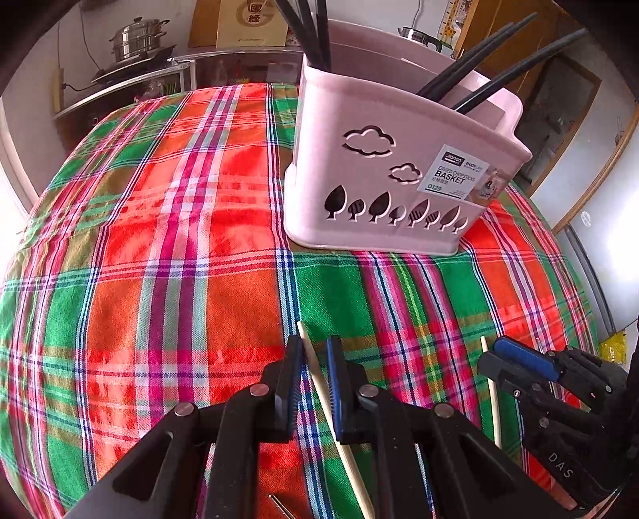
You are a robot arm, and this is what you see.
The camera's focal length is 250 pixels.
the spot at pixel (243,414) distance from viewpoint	7 cm
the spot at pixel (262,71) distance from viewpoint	91 cm
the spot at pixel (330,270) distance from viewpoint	15 cm
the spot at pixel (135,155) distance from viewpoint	19 cm
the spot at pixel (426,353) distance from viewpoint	14 cm
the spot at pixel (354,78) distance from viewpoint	7 cm
